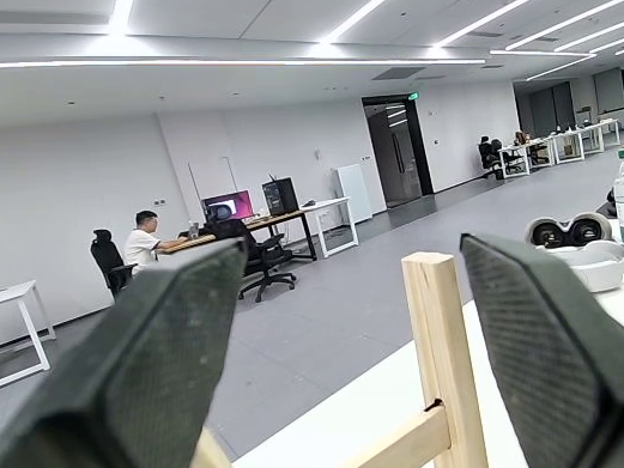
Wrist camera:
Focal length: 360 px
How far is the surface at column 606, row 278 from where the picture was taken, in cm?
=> 58.3 centimeters
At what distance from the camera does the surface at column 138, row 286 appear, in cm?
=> 6.5 centimeters
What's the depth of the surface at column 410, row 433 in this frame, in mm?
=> 209 millimeters
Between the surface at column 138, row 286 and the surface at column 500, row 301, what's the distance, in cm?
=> 7.1 centimeters
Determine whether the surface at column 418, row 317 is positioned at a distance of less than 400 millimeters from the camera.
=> yes
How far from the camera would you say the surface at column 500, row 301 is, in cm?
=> 7.5 centimeters
